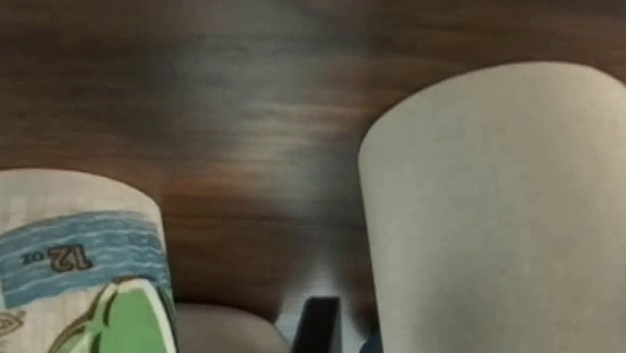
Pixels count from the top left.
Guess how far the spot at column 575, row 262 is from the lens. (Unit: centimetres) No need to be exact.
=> 15 cm
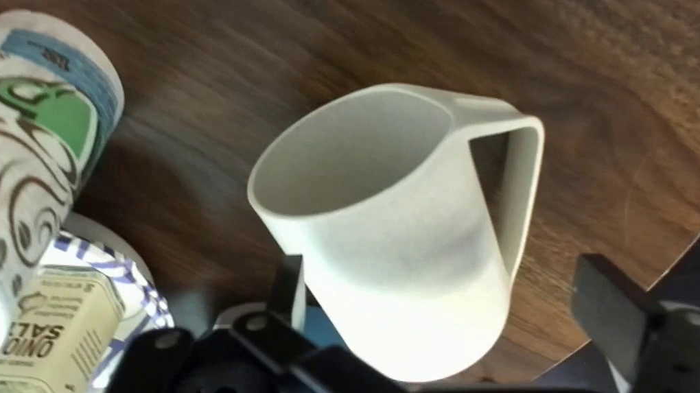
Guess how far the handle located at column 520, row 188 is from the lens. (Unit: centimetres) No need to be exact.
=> 22 cm
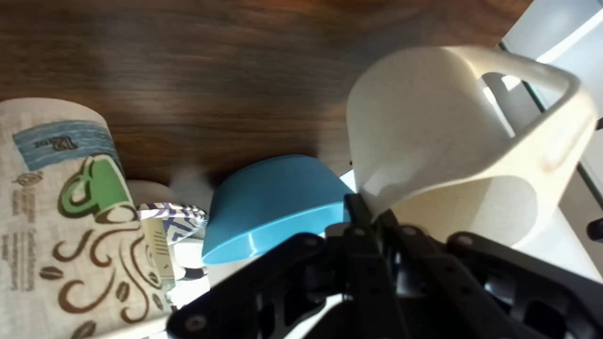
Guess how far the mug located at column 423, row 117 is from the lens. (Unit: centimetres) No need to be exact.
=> 14 cm
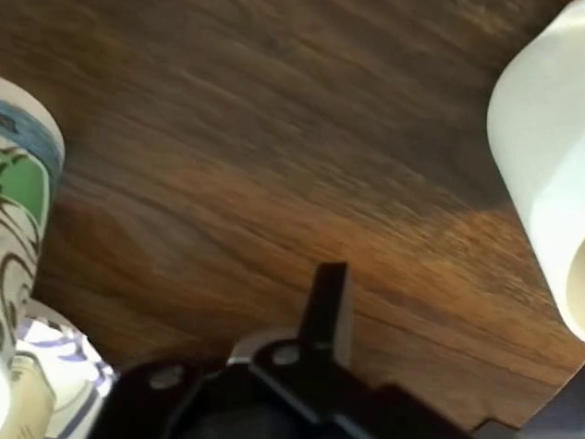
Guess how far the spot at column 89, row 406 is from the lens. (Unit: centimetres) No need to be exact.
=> 36 cm
